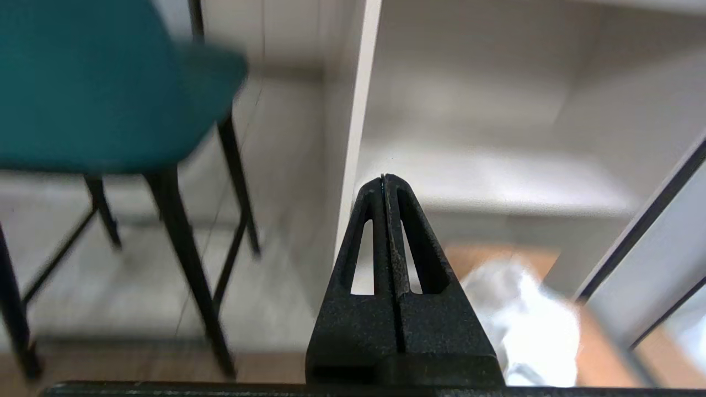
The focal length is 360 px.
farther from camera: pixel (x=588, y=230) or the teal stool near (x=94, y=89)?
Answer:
pixel (x=588, y=230)
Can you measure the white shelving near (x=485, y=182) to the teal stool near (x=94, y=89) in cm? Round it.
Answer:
approx. 60 cm
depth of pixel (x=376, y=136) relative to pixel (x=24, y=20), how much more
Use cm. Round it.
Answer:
approx. 46 cm
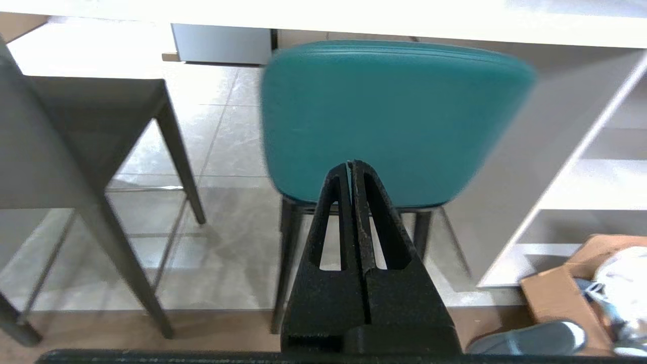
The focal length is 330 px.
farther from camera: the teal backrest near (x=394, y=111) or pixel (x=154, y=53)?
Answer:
pixel (x=154, y=53)
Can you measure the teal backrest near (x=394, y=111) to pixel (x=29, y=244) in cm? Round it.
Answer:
approx. 135 cm
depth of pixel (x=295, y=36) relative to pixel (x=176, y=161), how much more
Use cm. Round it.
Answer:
approx. 122 cm
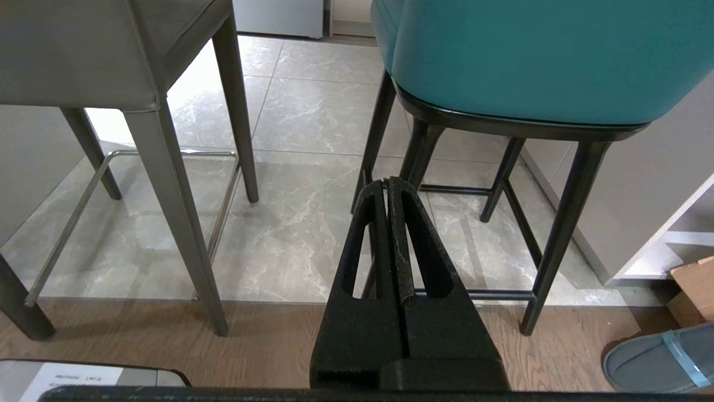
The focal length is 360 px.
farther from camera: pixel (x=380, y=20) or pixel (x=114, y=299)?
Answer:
pixel (x=114, y=299)
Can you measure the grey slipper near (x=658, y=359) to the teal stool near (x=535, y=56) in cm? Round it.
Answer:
approx. 74 cm
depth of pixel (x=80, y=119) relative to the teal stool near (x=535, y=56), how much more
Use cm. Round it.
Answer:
approx. 49 cm
